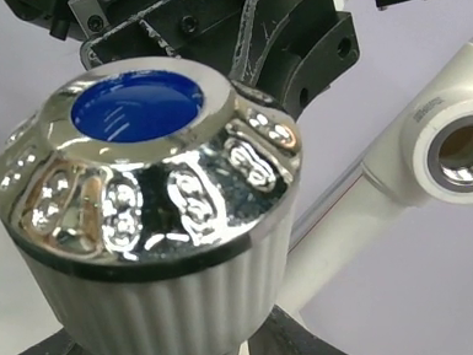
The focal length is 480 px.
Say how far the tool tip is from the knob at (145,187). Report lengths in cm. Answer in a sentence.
Right now, the knob at (145,187) is 8.2 cm from the gripper tips.
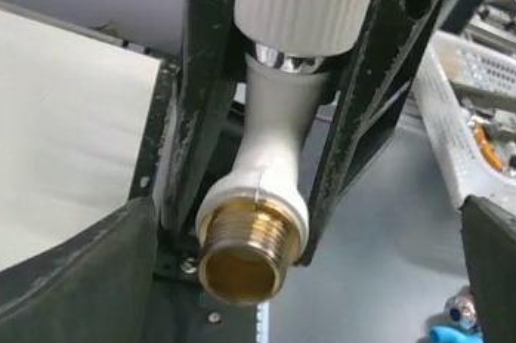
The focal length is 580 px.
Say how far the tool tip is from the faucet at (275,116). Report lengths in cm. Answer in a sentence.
Right now, the faucet at (275,116) is 3.4 cm from the gripper tips.
